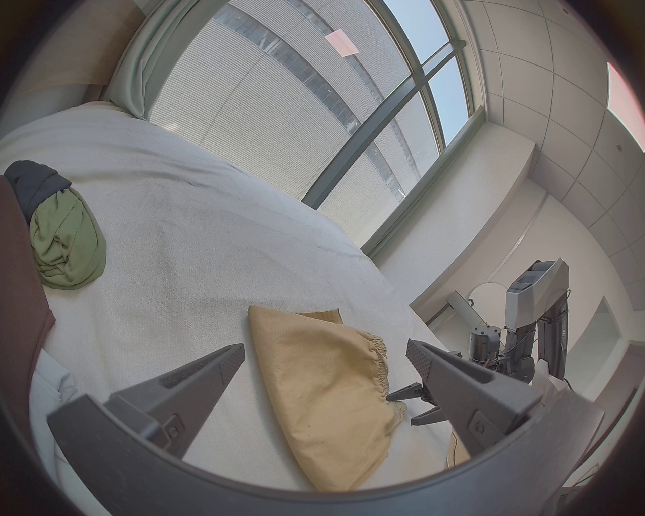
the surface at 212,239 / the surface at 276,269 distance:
14.8 cm.
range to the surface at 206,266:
24.5 cm.
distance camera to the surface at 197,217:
31.0 cm.
